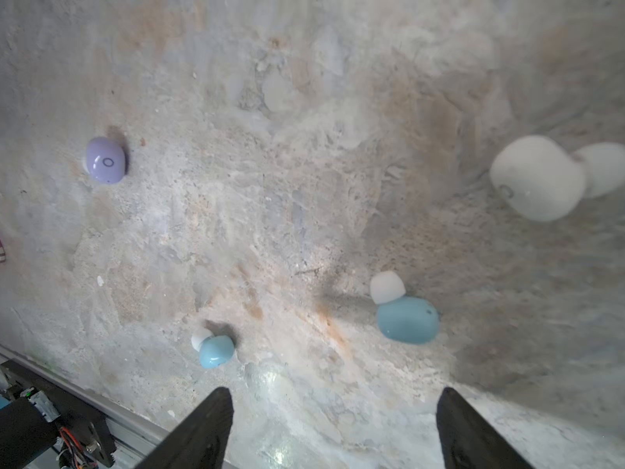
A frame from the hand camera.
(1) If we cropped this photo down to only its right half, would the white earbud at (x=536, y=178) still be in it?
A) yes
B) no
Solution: A
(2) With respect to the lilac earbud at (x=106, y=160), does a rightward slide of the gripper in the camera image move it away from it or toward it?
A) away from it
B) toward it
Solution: A
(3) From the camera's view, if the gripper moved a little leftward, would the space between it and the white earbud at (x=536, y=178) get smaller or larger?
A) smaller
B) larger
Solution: B
